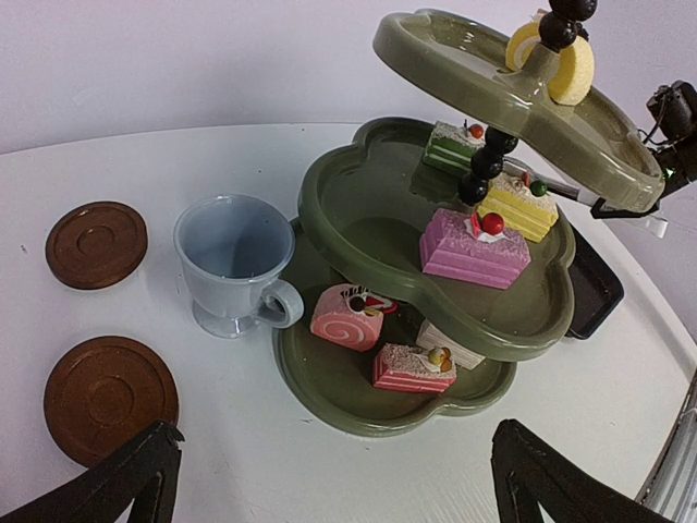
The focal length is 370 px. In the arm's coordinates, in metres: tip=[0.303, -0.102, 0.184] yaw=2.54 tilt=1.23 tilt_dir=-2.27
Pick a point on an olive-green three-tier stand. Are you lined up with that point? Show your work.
Olive-green three-tier stand: pixel (370, 223)
Spot straight below the gripper: (268, 502)
Gap right in the picture ≈ 0.037 m
Gap up in the picture ≈ 0.159 m
Picture right, in the arm's axes = (cos(yaw), sin(yaw)) = (cos(2.54), sin(2.54)) = (-0.824, 0.566)
Picture up, in the arm's axes = (-sin(yaw), cos(yaw)) = (-0.566, -0.824)
Move = gap right × picture right + gap up × picture up = 0.037 × (-0.824, 0.566) + 0.159 × (-0.566, -0.824) = (-0.120, -0.110) m
Goal = tip + move = (0.303, -0.102) + (-0.120, -0.110) = (0.183, -0.212) m
Length of the move = √((-0.120)² + (-0.110)²) = 0.163 m
Lined up (within 0.02 m)? 0.163 ≥ 0.02, so no
